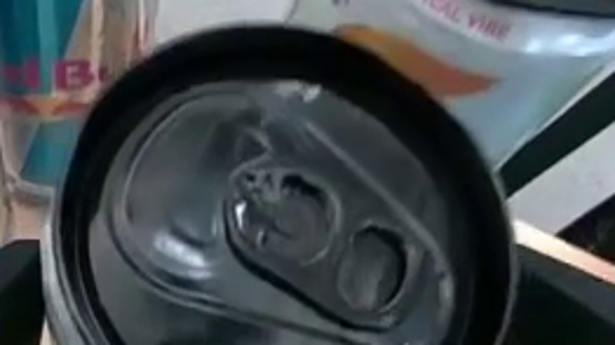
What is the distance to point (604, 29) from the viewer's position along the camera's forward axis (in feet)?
0.40

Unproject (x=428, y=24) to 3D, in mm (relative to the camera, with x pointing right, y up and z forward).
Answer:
(18, 23, 120)

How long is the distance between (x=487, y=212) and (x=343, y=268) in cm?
2.0

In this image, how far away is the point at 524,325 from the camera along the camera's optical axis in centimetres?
10.0

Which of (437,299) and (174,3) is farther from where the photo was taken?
(174,3)

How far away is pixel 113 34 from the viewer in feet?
0.56

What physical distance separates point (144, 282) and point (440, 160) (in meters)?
0.04

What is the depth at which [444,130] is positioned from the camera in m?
0.10

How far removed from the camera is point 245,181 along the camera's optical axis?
94 mm

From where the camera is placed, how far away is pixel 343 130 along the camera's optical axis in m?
0.10

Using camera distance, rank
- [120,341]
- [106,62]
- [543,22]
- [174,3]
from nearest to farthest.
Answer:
1. [120,341]
2. [543,22]
3. [106,62]
4. [174,3]

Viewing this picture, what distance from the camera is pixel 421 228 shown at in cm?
9.9

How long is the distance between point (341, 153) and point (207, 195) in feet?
0.06

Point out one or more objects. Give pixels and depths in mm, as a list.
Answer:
- black-topped can [278,271]: 90 mm

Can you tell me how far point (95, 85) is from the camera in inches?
7.21

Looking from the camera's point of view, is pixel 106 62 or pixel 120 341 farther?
pixel 106 62

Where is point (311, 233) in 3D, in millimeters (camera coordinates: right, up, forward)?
(0, -7, 94)
